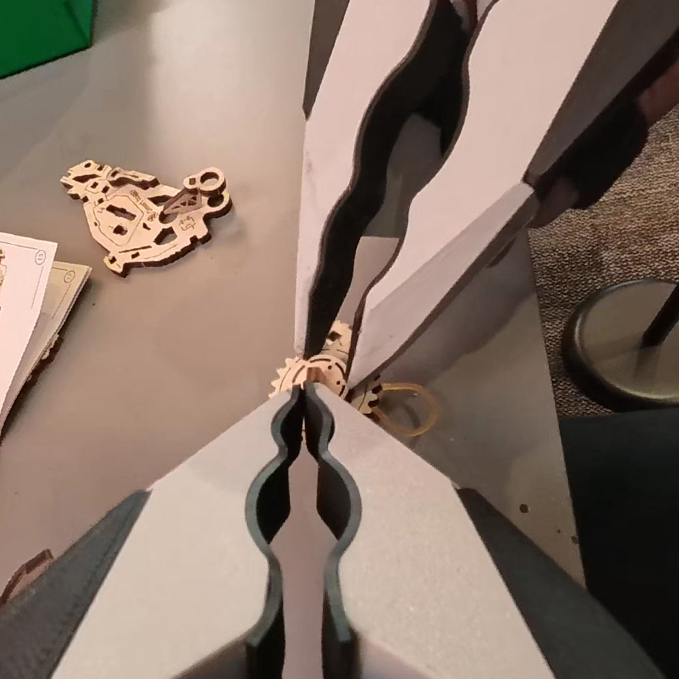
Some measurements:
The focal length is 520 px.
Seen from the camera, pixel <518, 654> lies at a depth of 2.4 in.
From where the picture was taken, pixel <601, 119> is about 4.8 in away.
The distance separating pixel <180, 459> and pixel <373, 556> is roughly 5.1 in.
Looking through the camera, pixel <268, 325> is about 8.3 in away.
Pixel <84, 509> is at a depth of 7.2 in.
